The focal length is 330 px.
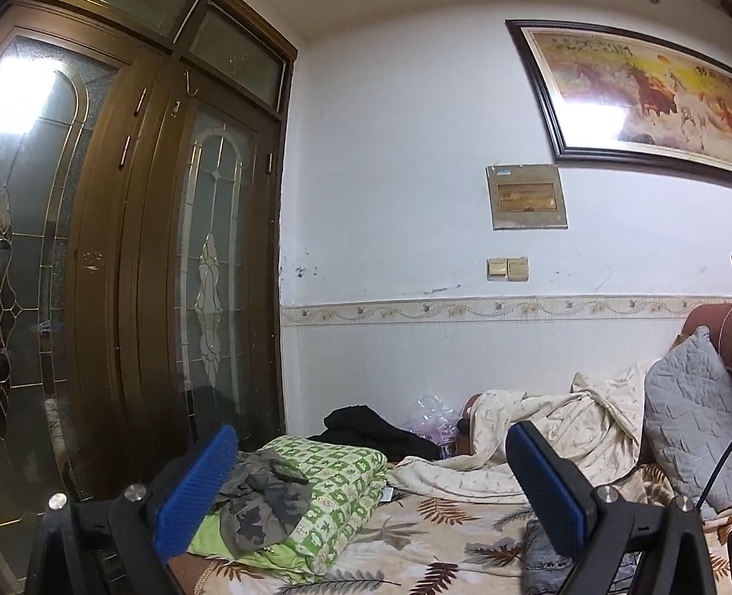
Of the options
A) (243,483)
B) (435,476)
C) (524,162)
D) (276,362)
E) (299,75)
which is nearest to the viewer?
(243,483)

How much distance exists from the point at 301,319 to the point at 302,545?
1.201 m

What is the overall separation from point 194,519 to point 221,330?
1.239m

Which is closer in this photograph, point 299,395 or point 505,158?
point 505,158

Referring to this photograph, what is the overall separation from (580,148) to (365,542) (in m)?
1.594

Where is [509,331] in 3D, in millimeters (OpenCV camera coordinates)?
(565, 127, 1184)

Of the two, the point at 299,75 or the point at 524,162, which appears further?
the point at 299,75

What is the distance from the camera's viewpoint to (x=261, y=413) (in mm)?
1342

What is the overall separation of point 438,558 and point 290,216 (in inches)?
60.61

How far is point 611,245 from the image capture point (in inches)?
40.54

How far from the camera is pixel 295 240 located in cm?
159.9

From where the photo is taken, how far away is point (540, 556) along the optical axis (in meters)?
0.398

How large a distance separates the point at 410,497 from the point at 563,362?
79.1cm

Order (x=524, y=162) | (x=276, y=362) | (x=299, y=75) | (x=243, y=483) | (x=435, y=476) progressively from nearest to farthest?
(x=243, y=483), (x=435, y=476), (x=524, y=162), (x=276, y=362), (x=299, y=75)

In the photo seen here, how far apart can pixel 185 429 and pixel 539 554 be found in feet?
3.727

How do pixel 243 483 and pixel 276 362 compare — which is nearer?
pixel 243 483

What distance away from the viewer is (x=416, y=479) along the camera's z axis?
79.9 centimetres

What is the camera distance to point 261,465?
580 millimetres

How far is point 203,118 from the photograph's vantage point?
3.527 feet

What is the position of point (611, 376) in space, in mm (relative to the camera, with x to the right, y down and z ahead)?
(980, 287, 992)

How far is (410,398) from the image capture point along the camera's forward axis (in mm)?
1315

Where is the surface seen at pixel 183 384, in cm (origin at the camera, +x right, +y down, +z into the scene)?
(-64.9, 29.6, 98.7)

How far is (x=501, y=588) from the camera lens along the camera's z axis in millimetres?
363
